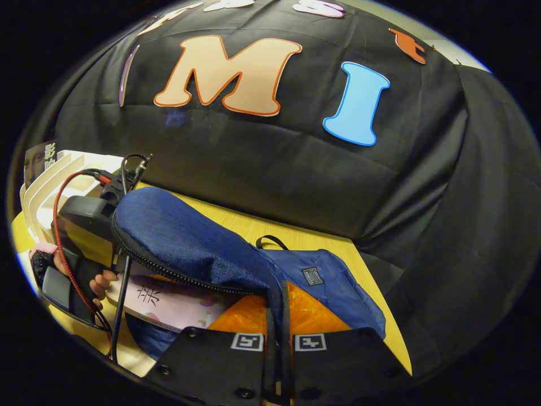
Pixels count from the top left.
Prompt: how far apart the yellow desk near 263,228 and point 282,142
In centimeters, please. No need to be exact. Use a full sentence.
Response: The straight-line distance between the yellow desk near 263,228 and point 282,142 is 27cm.

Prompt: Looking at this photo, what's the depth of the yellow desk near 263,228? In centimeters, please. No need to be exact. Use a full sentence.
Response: The z-distance from the camera to the yellow desk near 263,228 is 51cm.

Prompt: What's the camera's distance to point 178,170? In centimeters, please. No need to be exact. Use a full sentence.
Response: The camera sees point 178,170 at a depth of 50cm.

